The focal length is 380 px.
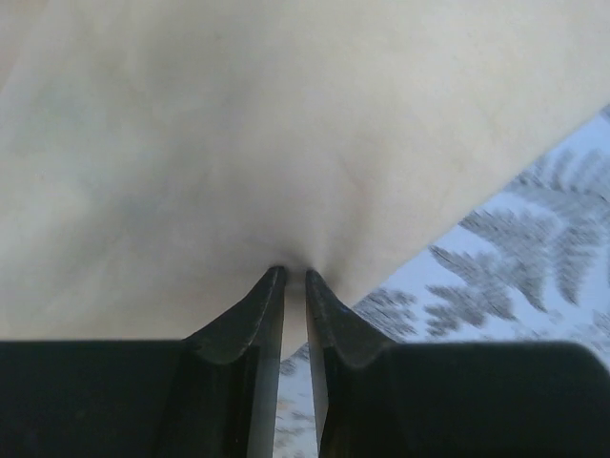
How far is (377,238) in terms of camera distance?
5.62 inches

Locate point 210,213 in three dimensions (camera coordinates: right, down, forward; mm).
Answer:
(-32, -7, 136)

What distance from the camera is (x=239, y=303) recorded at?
0.340 feet

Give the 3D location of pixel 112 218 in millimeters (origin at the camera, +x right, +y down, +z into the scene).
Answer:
(-68, -5, 136)

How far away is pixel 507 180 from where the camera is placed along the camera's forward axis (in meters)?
0.130

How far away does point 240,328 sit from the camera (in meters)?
0.086

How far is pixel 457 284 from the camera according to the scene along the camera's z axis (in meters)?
0.156

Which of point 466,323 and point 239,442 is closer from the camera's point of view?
point 239,442

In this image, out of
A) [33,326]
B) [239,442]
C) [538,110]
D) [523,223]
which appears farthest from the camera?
[33,326]

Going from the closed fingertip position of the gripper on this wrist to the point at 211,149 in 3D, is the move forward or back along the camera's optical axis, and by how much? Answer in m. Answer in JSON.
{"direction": "back", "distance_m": 0.027}

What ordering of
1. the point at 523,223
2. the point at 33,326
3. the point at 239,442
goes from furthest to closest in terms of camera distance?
1. the point at 33,326
2. the point at 523,223
3. the point at 239,442

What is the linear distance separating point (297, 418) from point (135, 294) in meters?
0.116

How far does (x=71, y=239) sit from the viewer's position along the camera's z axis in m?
0.141

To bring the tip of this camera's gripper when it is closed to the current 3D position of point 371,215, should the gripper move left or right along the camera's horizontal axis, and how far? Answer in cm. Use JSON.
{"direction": "right", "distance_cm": 2.8}

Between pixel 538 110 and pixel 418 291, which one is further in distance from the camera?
pixel 418 291

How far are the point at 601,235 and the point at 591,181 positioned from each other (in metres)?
0.027

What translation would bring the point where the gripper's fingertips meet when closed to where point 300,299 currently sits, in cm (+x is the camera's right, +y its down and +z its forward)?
(0.3, 1.0, 0.9)

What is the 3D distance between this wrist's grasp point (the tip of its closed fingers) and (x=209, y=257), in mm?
34

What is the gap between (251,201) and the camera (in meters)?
0.134

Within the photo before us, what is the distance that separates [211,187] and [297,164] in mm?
31

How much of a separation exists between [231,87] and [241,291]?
0.267 feet

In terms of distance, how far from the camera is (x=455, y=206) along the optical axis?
13.6cm

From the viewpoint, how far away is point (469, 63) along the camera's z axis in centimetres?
10.9

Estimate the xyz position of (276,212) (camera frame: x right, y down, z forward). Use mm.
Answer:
(-7, -7, 136)

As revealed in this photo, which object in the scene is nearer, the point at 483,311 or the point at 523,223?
the point at 523,223

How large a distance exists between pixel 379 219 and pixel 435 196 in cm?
2.1
